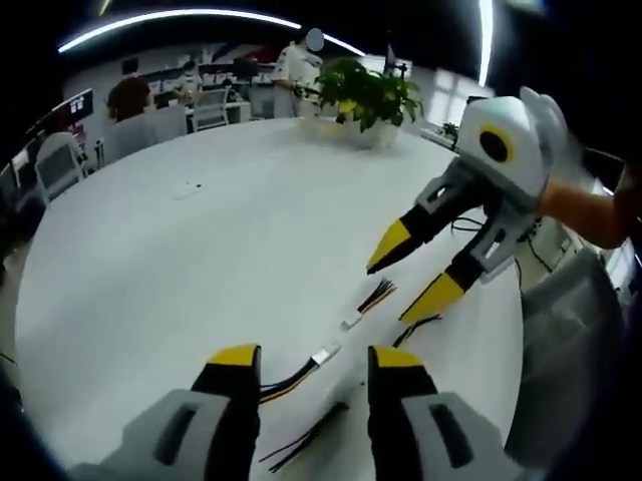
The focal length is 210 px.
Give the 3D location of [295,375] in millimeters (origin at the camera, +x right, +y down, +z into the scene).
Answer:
(-17, 98, 137)

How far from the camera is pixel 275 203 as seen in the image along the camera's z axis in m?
0.317

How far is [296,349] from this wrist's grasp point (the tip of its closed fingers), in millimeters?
49

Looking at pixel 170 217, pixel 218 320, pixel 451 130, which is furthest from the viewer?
pixel 451 130

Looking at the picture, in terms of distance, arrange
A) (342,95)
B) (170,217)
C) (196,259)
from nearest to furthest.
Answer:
(196,259) → (170,217) → (342,95)

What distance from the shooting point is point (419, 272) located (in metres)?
0.244

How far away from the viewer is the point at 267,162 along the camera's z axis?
452 mm

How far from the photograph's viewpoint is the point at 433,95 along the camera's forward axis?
3548mm

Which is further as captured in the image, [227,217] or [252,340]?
[227,217]

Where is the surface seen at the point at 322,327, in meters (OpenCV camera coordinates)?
(0.004, 0.072, 0.176)

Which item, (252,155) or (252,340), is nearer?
(252,340)

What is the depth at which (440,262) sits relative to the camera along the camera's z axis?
0.866 ft

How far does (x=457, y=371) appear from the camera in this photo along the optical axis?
0.472 ft

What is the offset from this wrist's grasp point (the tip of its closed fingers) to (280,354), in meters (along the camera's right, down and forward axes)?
(-0.028, 0.037, 0.027)

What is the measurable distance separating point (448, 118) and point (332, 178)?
5334mm

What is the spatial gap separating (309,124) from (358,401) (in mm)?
740

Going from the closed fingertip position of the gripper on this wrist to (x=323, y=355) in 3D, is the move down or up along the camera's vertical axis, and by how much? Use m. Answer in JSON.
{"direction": "down", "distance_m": 0.038}

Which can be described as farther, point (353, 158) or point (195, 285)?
point (353, 158)

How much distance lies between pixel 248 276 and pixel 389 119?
680mm

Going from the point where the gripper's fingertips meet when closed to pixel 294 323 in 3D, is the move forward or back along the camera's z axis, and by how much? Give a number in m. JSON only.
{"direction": "forward", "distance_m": 0.051}

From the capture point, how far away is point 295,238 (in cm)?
26.0

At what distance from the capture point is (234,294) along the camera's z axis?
0.615ft

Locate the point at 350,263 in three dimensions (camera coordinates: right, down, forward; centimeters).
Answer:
(3.8, 2.0, 24.1)

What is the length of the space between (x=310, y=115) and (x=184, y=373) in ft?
2.827

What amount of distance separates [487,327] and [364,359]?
0.569 feet

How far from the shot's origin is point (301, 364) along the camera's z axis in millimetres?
147

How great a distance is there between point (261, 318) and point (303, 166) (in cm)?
37.2
